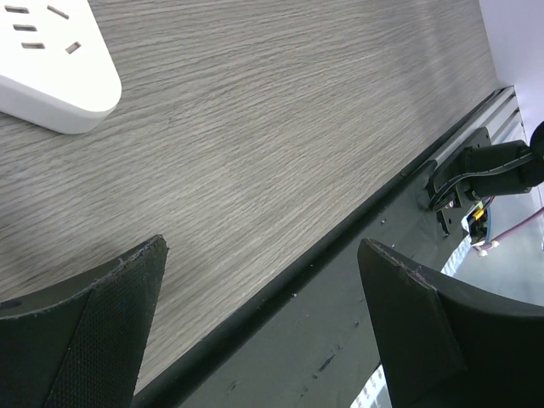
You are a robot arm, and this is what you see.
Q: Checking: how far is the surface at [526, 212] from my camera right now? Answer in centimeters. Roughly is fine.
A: About 60 cm from the camera.
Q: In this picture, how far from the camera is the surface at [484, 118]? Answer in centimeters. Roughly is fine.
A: Approximately 50 cm.
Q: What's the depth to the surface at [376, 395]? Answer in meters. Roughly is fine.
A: 0.28 m or so.
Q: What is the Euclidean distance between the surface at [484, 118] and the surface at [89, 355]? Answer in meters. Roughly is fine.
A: I'd say 0.58 m.
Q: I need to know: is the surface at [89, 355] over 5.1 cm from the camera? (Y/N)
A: Y.
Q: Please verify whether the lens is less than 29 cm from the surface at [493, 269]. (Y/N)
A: N.
